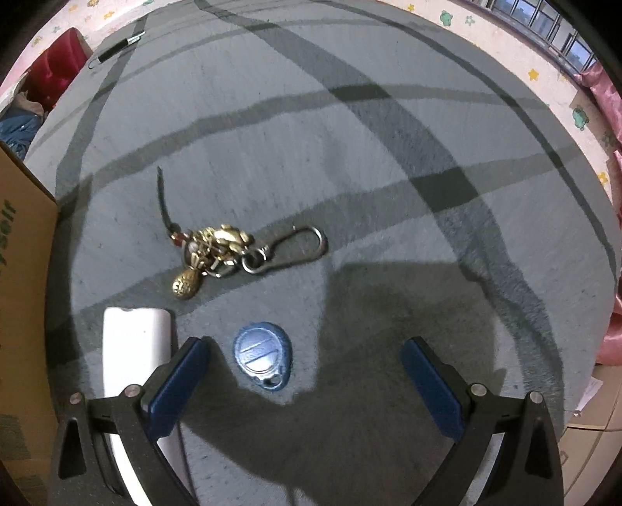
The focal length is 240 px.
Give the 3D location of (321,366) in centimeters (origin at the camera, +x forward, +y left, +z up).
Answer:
(10.5, -0.7, -4.5)

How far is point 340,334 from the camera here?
4.33 inches

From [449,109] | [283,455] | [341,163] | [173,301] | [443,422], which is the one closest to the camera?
[443,422]

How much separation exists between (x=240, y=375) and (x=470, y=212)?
0.170 metres

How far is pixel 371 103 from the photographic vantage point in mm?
162

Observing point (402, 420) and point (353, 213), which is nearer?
point (402, 420)

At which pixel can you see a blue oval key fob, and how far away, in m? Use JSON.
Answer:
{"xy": [262, 354], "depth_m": 0.104}

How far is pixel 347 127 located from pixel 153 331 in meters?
0.178

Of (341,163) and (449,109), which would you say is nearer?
(341,163)

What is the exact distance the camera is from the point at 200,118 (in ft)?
0.503

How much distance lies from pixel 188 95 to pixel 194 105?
0.029 meters

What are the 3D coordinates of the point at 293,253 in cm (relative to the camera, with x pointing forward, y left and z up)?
(12.2, 0.7, 0.8)

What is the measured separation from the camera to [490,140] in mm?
161

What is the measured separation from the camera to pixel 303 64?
18.5 centimetres

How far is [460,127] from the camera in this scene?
16.1 cm

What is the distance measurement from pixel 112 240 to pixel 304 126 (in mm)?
154

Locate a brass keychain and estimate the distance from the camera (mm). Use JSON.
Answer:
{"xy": [218, 249], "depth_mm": 120}

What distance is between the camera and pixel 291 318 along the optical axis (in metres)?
0.113

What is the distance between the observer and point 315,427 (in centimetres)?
9.4

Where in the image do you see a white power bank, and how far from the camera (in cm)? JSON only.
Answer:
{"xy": [131, 357], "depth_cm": 9.1}
